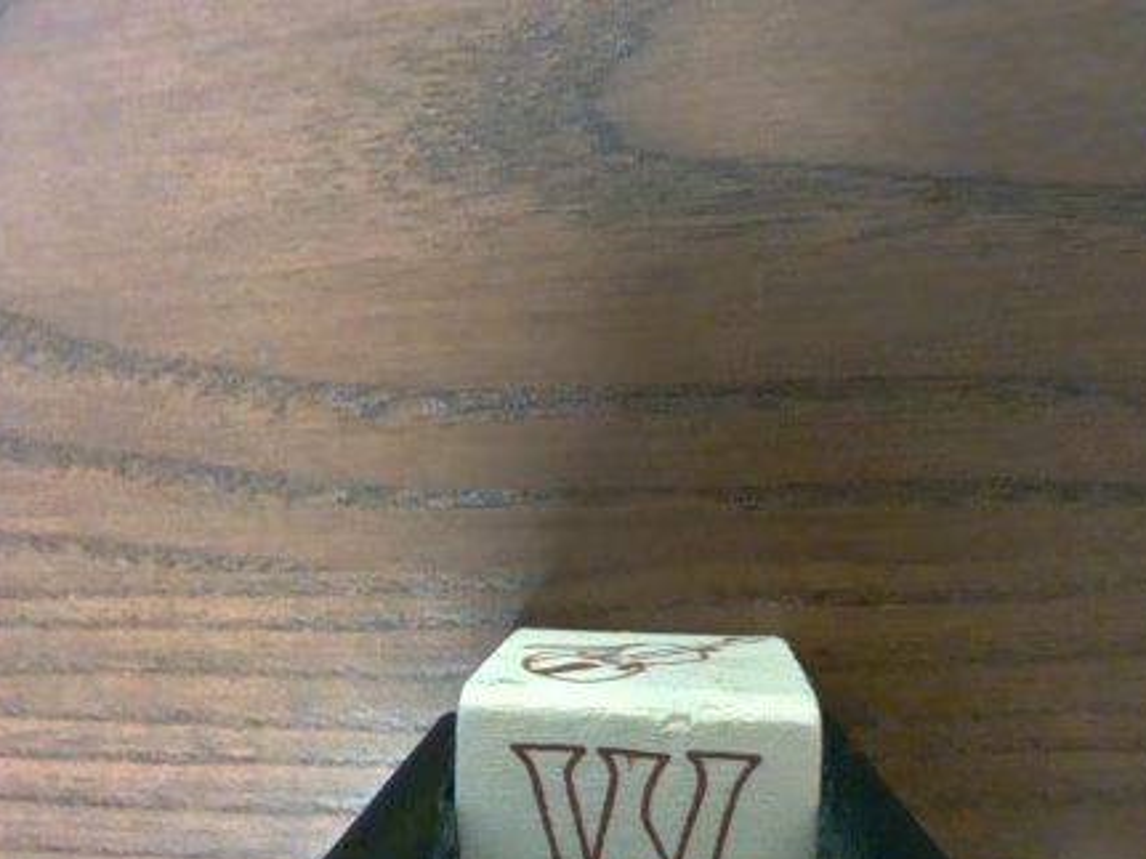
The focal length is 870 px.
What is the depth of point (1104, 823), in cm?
9.5
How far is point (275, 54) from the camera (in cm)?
11.2
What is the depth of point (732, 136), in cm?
10.2
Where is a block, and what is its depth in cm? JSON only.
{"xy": [639, 735], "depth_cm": 7.8}
